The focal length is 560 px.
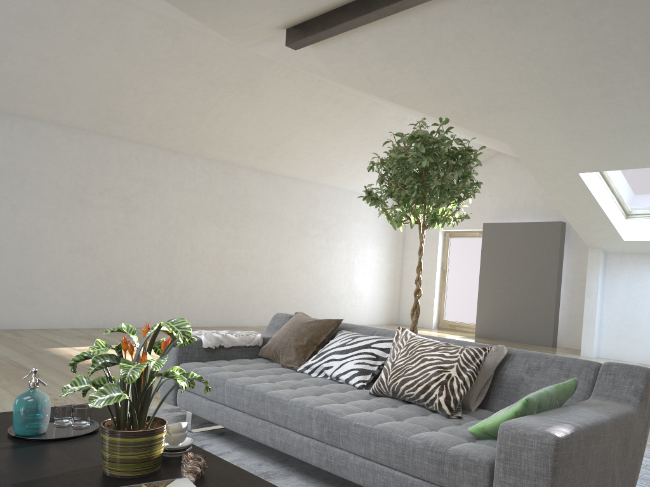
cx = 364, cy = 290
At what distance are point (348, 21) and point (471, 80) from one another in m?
1.47

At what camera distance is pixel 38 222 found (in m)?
7.49

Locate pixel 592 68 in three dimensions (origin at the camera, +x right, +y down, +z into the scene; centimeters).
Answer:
(217, -210, 535)

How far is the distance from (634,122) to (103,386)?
19.3ft

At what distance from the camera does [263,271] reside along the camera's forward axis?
10155 mm

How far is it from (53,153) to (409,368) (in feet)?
23.0

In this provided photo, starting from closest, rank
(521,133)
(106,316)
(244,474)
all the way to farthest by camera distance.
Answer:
(244,474) < (521,133) < (106,316)

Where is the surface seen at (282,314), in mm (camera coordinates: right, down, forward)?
(-577, 174, 3971)

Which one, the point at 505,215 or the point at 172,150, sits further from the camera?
the point at 505,215

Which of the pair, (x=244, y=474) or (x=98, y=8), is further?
(x=98, y=8)

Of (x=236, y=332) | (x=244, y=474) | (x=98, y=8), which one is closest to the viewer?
(x=244, y=474)

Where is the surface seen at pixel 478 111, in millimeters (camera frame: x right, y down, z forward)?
(1329, -2075, 6552)

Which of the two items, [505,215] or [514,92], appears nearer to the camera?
[514,92]

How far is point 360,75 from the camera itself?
6.63m

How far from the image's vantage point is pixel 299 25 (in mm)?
6041

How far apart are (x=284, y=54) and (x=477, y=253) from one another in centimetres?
637

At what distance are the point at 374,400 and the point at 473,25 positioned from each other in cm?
415

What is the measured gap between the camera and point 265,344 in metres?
3.75

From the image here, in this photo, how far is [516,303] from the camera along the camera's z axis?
10517mm

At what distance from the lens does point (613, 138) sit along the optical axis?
6.21 m

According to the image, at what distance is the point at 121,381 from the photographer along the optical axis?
66.6 inches

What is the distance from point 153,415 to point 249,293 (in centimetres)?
834

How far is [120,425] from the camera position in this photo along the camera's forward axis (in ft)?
5.59
